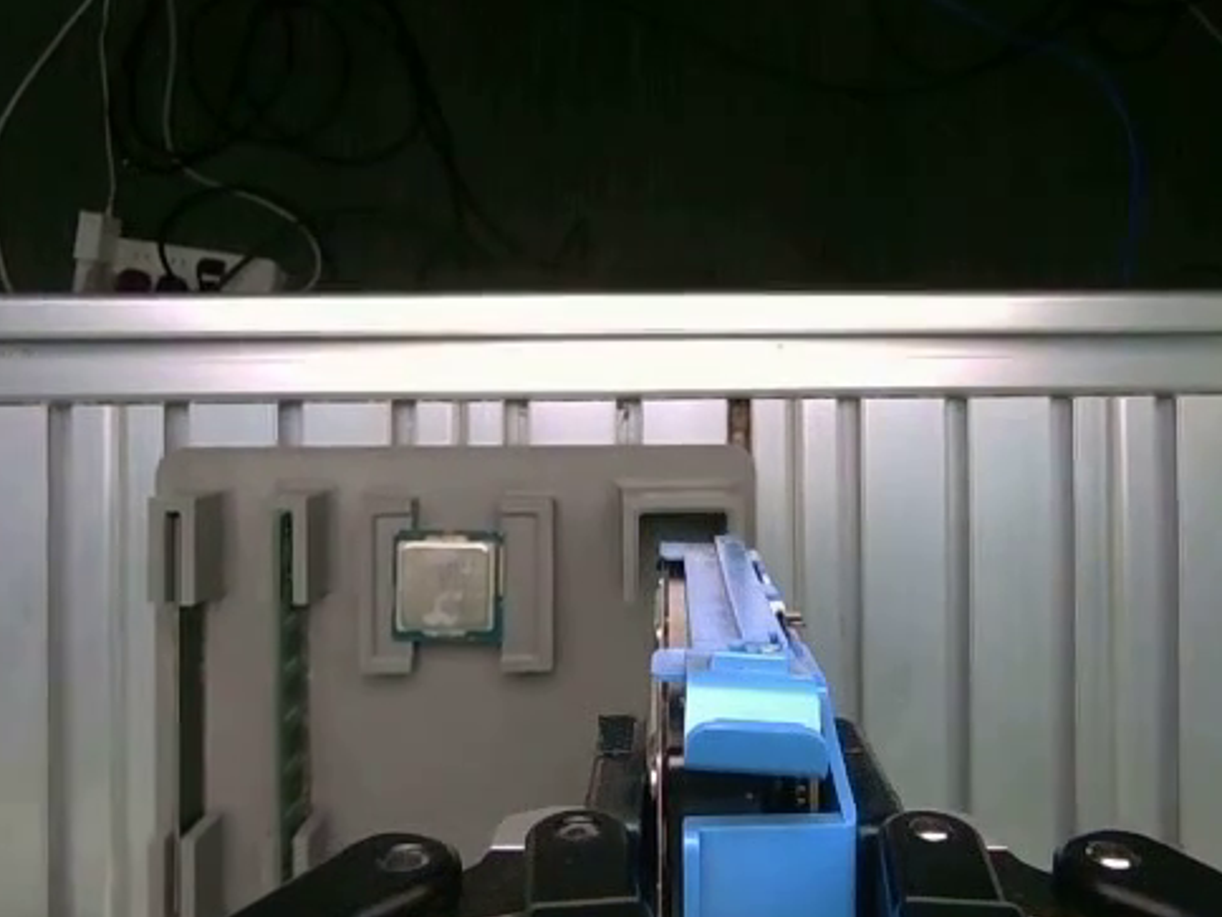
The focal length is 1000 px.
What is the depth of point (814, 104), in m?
1.195
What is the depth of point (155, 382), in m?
0.350
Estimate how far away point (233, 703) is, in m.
0.340
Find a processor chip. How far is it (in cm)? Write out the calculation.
Position in the image: (445, 572)
Edge pixels: (448, 534), (448, 640)
Span in pixels = 640 - 534 = 106 px
Actual span ≈ 3.6 cm
Distance = focal length · actual span / span in pixels = 1000 · 3.6 / 106 = 34.0 cm
